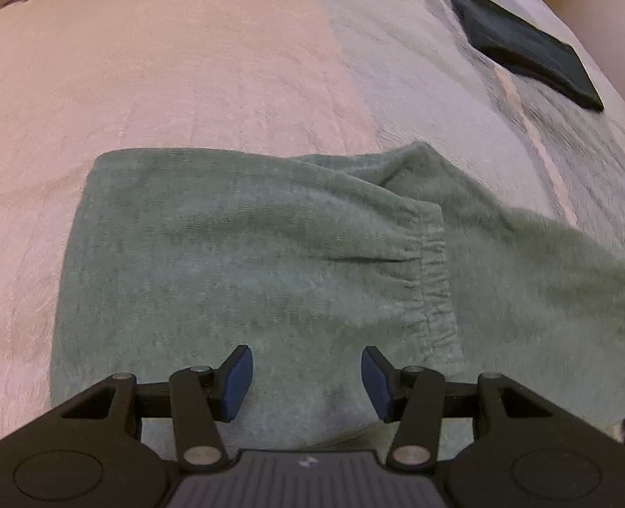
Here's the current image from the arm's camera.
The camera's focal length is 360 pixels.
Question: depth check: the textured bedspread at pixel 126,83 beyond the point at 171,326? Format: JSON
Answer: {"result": true}

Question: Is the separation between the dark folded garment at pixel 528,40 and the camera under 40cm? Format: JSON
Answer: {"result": false}

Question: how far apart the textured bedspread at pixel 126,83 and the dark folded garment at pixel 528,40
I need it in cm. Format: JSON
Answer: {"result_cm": 70.1}

